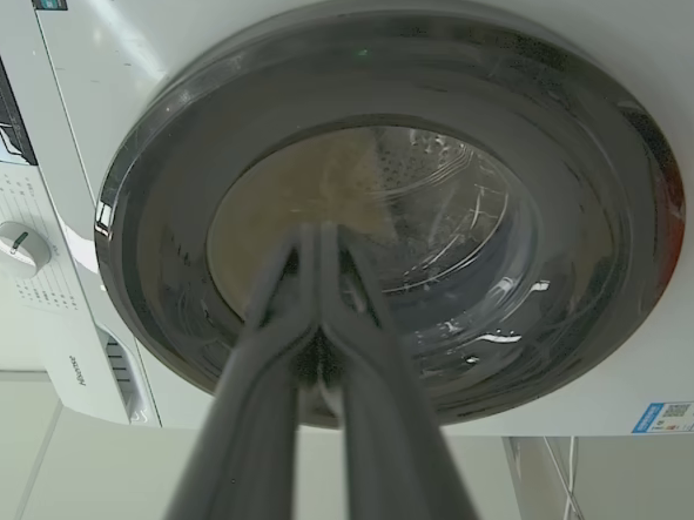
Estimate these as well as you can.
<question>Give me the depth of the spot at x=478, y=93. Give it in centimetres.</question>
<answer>About 38.6 centimetres.</answer>
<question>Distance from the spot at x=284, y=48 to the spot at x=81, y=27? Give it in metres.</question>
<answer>About 0.152 metres.</answer>
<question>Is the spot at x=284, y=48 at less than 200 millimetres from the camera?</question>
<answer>No.</answer>
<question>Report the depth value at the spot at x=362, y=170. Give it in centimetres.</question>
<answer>About 51.3 centimetres.</answer>
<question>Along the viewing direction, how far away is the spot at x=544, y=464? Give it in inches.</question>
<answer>About 58.0 inches.</answer>
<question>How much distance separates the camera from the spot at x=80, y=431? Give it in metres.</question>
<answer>About 1.401 metres.</answer>
